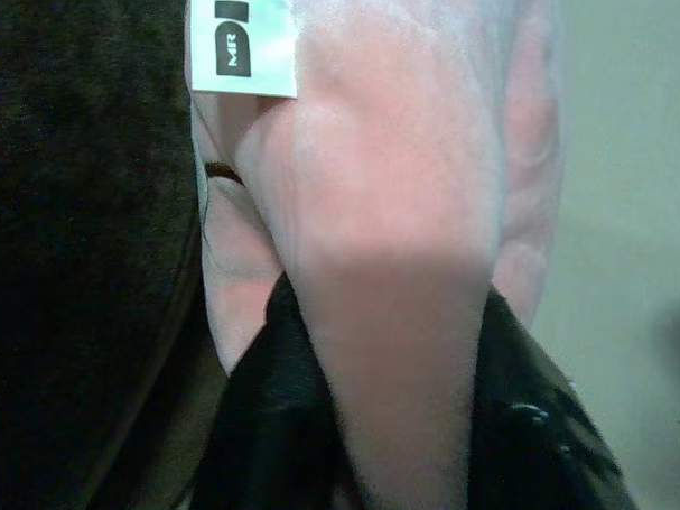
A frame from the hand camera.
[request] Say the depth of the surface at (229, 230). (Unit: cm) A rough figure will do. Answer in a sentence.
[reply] The distance between the lens and the surface at (229, 230) is 11cm.
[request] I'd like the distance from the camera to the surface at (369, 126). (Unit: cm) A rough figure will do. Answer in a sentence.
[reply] The camera's distance to the surface at (369, 126) comes out to 7cm.
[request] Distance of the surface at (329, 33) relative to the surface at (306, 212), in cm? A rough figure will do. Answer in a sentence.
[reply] The distance of the surface at (306, 212) from the surface at (329, 33) is about 3cm.
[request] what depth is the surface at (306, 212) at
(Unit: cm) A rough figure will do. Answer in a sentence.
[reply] The distance from the camera to the surface at (306, 212) is 7cm.
